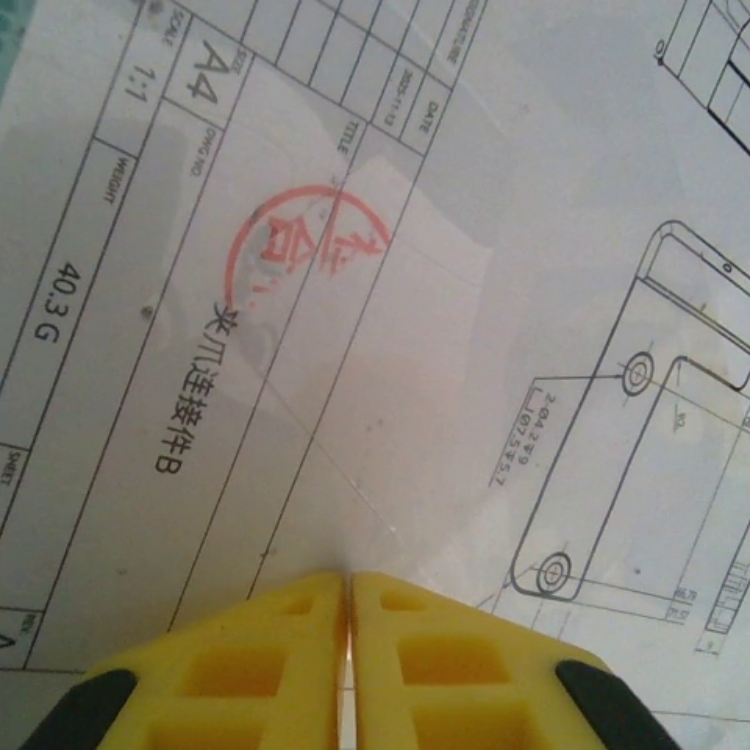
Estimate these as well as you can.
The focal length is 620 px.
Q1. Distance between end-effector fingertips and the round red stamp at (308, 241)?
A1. 54 mm.

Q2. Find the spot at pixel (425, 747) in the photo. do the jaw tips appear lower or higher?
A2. Higher.

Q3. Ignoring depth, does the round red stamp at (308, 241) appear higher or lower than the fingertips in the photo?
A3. Higher.

